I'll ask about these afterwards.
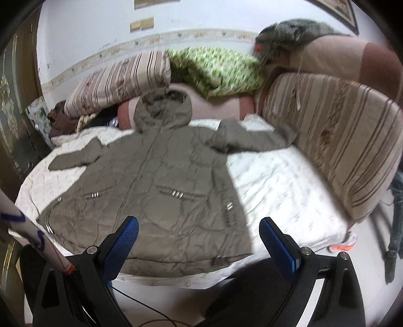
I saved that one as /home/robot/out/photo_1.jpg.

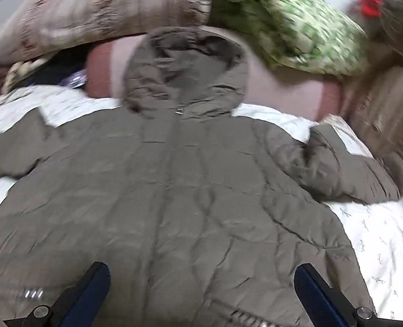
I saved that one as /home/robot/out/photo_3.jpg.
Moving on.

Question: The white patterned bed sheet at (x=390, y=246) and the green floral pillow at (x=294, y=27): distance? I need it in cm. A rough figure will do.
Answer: 53 cm

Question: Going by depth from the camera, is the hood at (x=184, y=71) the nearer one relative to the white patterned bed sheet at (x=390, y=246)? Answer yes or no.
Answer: No

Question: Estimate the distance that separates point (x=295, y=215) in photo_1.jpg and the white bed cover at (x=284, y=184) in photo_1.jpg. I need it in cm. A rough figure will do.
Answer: 11 cm

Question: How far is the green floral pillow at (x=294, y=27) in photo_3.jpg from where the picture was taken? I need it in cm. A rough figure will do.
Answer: 45 cm

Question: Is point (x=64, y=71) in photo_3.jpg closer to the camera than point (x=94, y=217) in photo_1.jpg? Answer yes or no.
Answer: No

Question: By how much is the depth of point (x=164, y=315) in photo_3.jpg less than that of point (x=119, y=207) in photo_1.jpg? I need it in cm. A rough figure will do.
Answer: 16 cm

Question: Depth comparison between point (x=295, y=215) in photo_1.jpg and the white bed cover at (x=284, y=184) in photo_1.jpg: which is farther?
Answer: The white bed cover at (x=284, y=184) in photo_1.jpg

